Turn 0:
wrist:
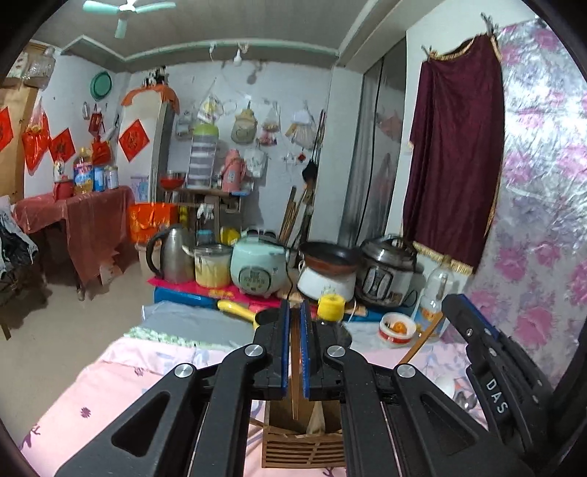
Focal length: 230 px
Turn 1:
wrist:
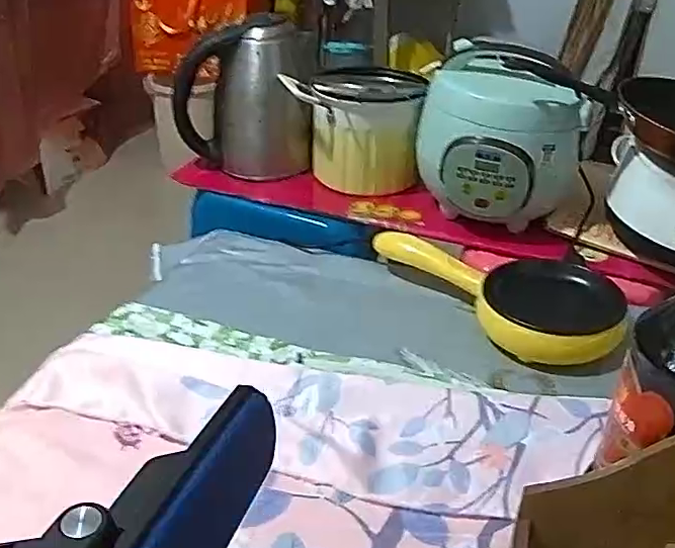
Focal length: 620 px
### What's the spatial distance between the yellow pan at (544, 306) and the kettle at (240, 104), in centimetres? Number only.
51.5

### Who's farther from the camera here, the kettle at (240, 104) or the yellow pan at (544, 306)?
kettle

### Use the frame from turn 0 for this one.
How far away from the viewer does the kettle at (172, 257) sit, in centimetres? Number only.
80.1

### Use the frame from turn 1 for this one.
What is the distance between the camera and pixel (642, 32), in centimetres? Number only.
181.2

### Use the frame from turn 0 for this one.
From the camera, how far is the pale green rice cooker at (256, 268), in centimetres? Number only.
77.1

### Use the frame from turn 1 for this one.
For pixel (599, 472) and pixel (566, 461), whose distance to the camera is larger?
pixel (566, 461)

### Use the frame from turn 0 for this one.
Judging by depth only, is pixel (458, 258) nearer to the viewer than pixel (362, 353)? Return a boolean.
False

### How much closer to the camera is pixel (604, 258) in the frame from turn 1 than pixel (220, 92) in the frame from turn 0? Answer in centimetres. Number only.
111.5

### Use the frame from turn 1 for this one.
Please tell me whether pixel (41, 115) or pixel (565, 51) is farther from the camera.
pixel (565, 51)

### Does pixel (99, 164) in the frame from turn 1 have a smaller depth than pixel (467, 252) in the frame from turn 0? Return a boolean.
False

